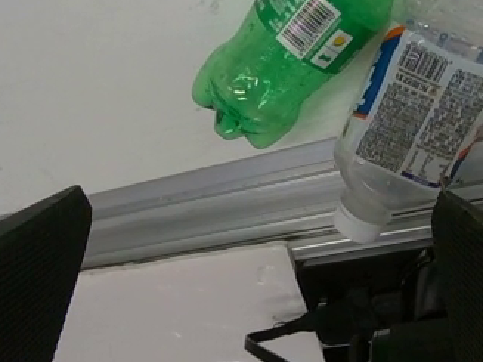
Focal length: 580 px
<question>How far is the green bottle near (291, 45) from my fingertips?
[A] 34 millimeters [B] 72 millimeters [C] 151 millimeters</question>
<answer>C</answer>
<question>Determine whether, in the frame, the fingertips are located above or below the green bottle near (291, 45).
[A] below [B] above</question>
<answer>A</answer>
